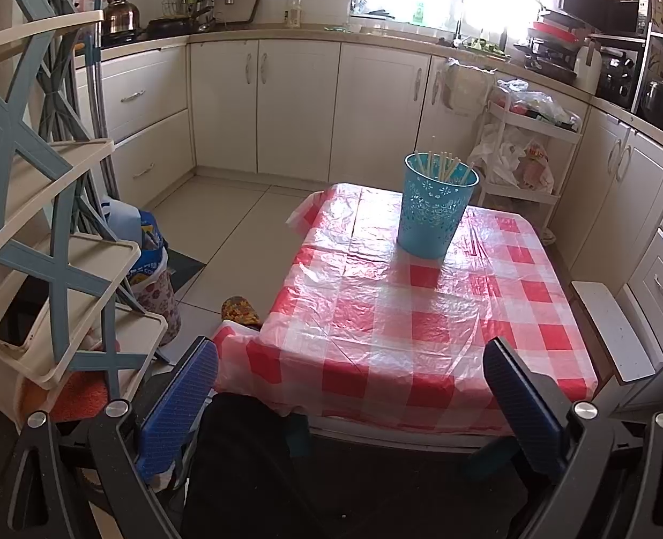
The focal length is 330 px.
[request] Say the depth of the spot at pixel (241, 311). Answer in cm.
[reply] 89.5 centimeters.
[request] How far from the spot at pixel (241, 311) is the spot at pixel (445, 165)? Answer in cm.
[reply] 64.7 centimeters.
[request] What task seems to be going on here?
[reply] It's not clear, but the gripper may be about to handle the container of thin sticks in front of it.
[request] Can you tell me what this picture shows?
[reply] A kitchen with pale cabinets and a tiled floor, where two gripper jaws face a table with a red and white checked cover and a blue container of thin sticks on top.
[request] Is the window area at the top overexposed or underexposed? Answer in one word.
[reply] Overexposed
